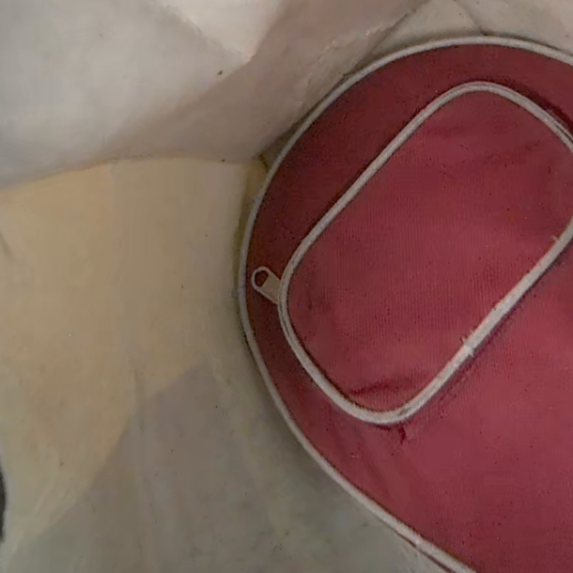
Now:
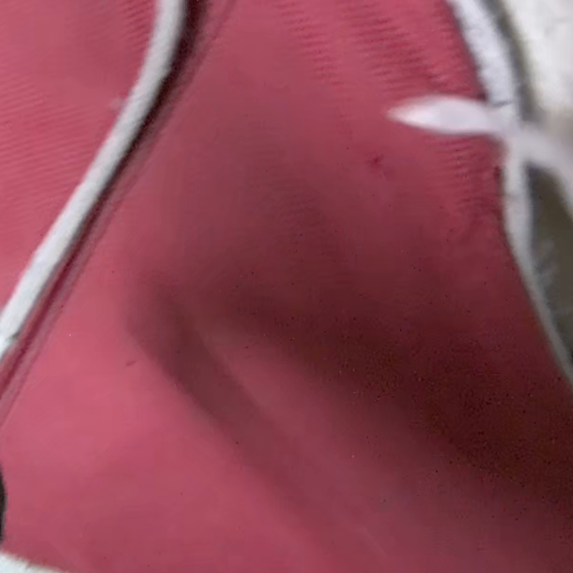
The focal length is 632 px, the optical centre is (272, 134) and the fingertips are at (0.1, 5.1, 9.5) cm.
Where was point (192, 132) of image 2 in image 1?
out of view
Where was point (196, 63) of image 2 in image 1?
out of view
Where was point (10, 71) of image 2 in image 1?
[493, 231]
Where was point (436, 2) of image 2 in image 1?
out of view
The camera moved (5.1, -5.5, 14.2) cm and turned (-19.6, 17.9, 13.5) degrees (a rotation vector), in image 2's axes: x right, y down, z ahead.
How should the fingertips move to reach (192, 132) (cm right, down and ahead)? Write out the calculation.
Same point in image 1: out of view, so can't triangulate
Depth: about 12.1 cm
Right of the camera = (x - centre x) * depth / focal length = (192 - 272) * 12.1 / 632 = -1.5 cm
Down from the camera = (y - centre y) * depth / focal length = (132 - 134) * 12.1 / 632 = 0.0 cm
From the fingertips = (right, down, depth) - fingertips = (-1.5, 0.0, 12.1) - (0.1, 5.1, 9.5) = (-1.6, -5.1, 2.6) cm
Would closing now pinch that exact spot? no
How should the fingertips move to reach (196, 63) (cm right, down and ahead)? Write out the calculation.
Same point in image 1: out of view, so can't triangulate
Depth: about 11.6 cm
Right of the camera = (x - centre x) * depth / focal length = (196 - 272) * 11.6 / 632 = -1.4 cm
Down from the camera = (y - centre y) * depth / focal length = (63 - 134) * 11.6 / 632 = -1.3 cm
From the fingertips = (right, down, depth) - fingertips = (-1.4, -1.3, 11.6) - (0.1, 5.1, 9.5) = (-1.5, -6.4, 2.1) cm
Would closing now pinch that exact spot? no
